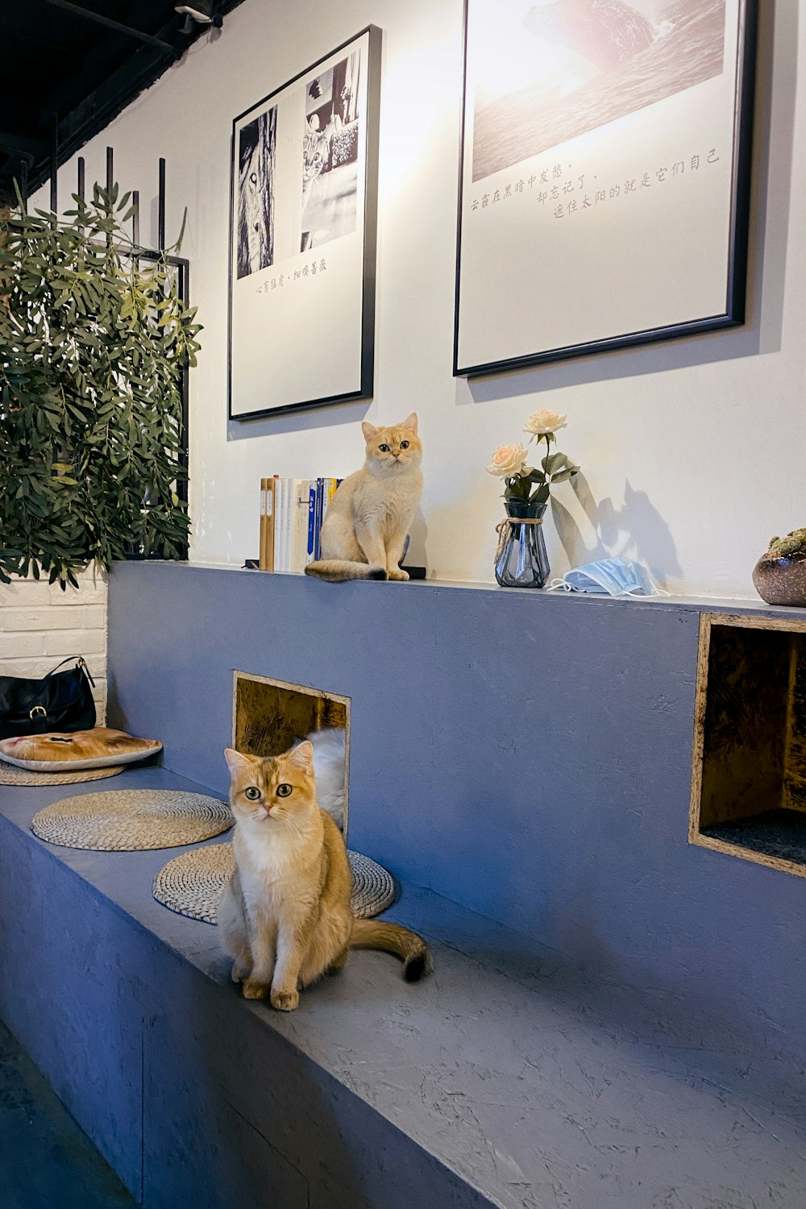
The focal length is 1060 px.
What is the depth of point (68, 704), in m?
2.591
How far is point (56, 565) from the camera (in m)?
2.637
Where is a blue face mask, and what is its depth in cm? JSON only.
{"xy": [609, 579], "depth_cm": 161.9}
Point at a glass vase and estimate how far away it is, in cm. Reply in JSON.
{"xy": [522, 546], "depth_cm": 173.4}
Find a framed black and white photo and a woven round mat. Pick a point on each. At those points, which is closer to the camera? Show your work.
Framed black and white photo: at (305, 236), depth ≈ 240.4 cm
Woven round mat: at (217, 866), depth ≈ 188.2 cm
Compare the depths: 188.2 < 240.4
Answer: woven round mat
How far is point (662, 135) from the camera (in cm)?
163.1
